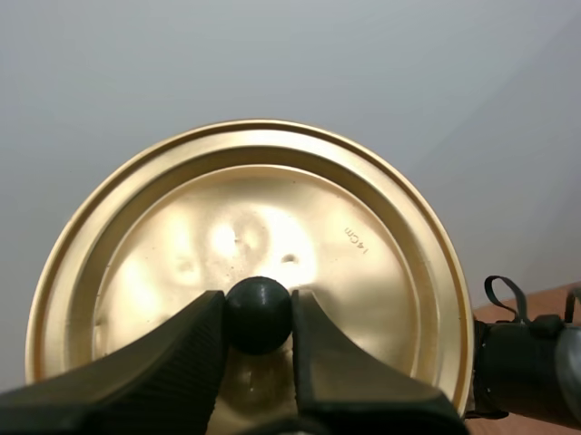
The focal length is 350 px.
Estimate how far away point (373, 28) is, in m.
0.409
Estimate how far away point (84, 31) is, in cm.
34.1
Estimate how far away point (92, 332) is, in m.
0.140
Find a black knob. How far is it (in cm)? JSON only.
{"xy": [257, 310], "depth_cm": 12.2}
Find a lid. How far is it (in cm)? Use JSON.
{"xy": [227, 203], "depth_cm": 15.5}
